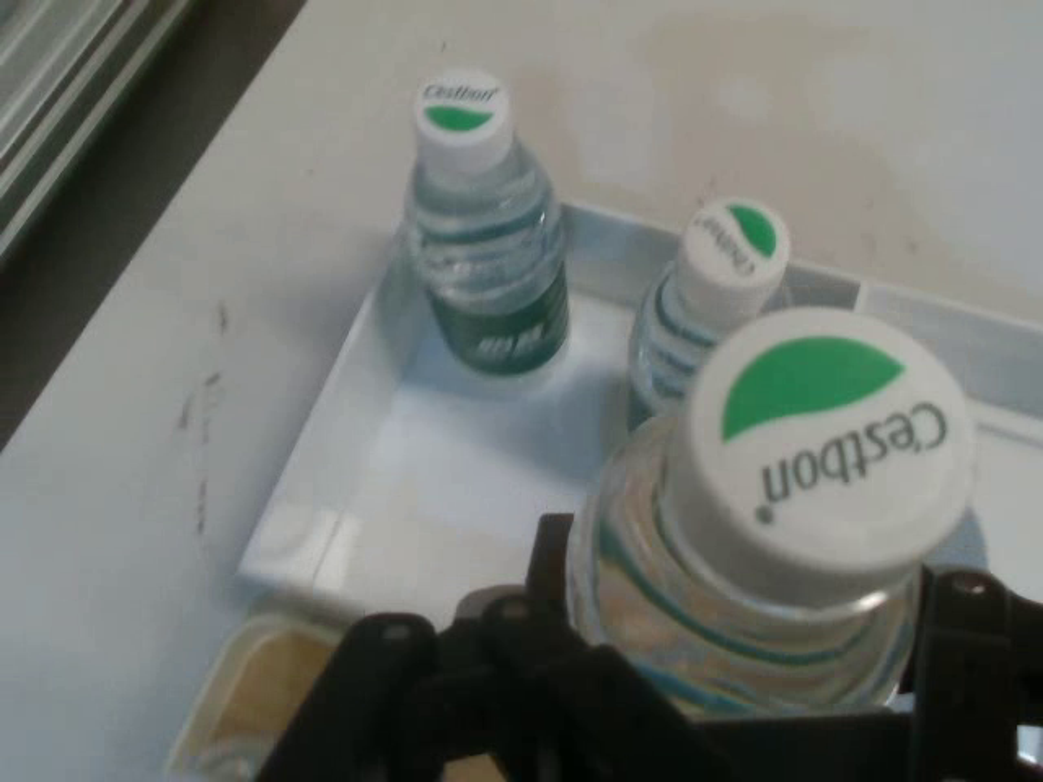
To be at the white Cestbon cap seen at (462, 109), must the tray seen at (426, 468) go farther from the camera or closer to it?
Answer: closer
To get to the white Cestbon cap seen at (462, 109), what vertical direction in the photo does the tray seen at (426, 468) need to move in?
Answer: up
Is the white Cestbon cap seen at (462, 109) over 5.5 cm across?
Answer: no
